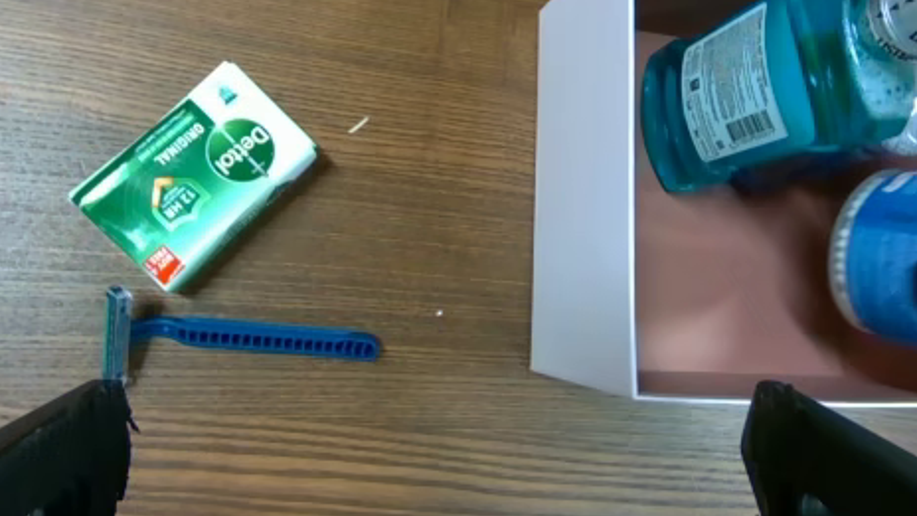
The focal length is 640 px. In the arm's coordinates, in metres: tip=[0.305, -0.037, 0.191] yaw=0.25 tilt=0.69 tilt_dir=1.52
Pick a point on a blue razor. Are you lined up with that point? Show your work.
Blue razor: at (212, 333)
Going straight down, the gripper lands at: (326, 344)
Gap right in the picture ≈ -0.049 m
Gap up in the picture ≈ 0.004 m
Picture right, in the arm's axes = (cos(yaw), sin(yaw)) = (cos(0.25), sin(0.25)) = (0.969, 0.247)
Picture up, in the arm's axes = (-sin(yaw), cos(yaw)) = (-0.247, 0.969)
Move = gap right · picture right + gap up · picture up = -0.049 · (0.969, 0.247) + 0.004 · (-0.247, 0.969) = (-0.048, -0.008) m
Target = tip + move = (0.305, -0.037) + (-0.048, -0.008) = (0.257, -0.045) m
Distance to move = √((-0.048)² + (-0.008)²) = 0.049 m
Lined up (within 0.02 m)? 0.049 ≥ 0.02, so no
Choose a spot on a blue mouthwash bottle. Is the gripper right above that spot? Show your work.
Blue mouthwash bottle: at (779, 87)
Going straight down, the gripper lands at: (326, 344)
Gap right in the picture ≈ 0.164 m
Gap up in the picture ≈ 0.104 m
Picture right, in the arm's axes = (cos(yaw), sin(yaw)) = (cos(0.25), sin(0.25)) = (0.969, 0.247)
Picture up, in the arm's axes = (-sin(yaw), cos(yaw)) = (-0.247, 0.969)
Move = gap right · picture right + gap up · picture up = 0.164 · (0.969, 0.247) + 0.104 · (-0.247, 0.969) = (0.133, 0.141) m
Target = tip + move = (0.305, -0.037) + (0.133, 0.141) = (0.438, 0.104) m
Distance to move = √(0.133² + 0.141²) = 0.194 m
Lined up (within 0.02 m)? 0.194 ≥ 0.02, so no
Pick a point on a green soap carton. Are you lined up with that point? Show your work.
Green soap carton: at (194, 180)
Going straight down, the gripper lands at: (326, 344)
Gap right in the picture ≈ -0.059 m
Gap up in the picture ≈ 0.067 m
Picture right, in the arm's axes = (cos(yaw), sin(yaw)) = (cos(0.25), sin(0.25)) = (0.969, 0.247)
Picture up, in the arm's axes = (-sin(yaw), cos(yaw)) = (-0.247, 0.969)
Move = gap right · picture right + gap up · picture up = -0.059 · (0.969, 0.247) + 0.067 · (-0.247, 0.969) = (-0.074, 0.050) m
Target = tip + move = (0.305, -0.037) + (-0.074, 0.050) = (0.231, 0.013) m
Distance to move = √((-0.074)² + 0.050²) = 0.089 m
Lined up (within 0.02 m)? 0.089 ≥ 0.02, so no
